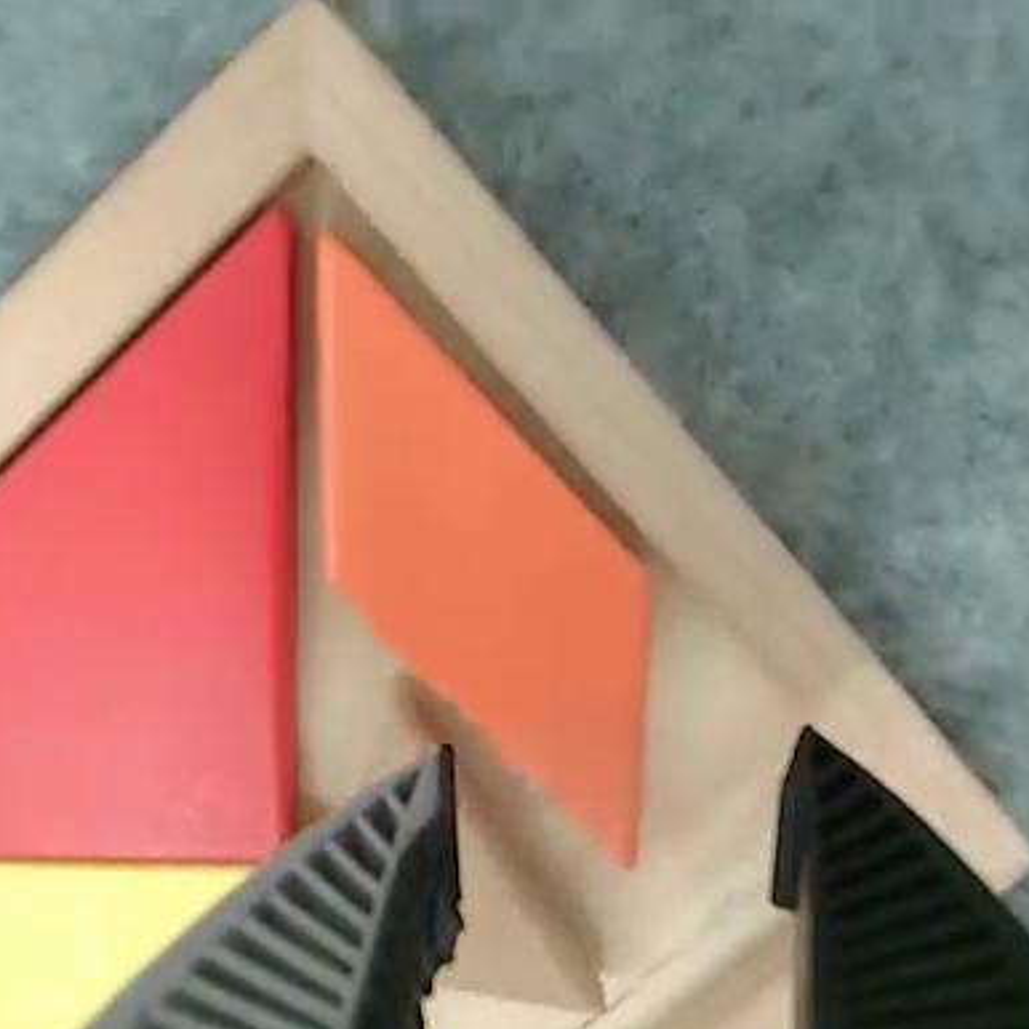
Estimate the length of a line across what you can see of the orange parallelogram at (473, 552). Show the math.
Actual size ≈ 2.4 cm
Opposite edges: (382, 639), (559, 473)
Size in the image = sqrt((559 - 382)^2 + (639 - 473)^2) = 243 px
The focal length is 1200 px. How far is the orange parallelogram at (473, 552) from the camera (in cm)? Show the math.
Distance from the camera = focal length * actual size / size in the image = 1200 * 2.4 / 243 = 11.9 cm
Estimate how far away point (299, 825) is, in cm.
13.2
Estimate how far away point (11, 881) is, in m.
0.128
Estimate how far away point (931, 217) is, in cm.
12.0
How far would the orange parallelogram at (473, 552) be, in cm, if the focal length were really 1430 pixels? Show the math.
Distance from the camera = focal length * actual size / size in the image = 1430 * 2.4 / 243 = 14.1 cm
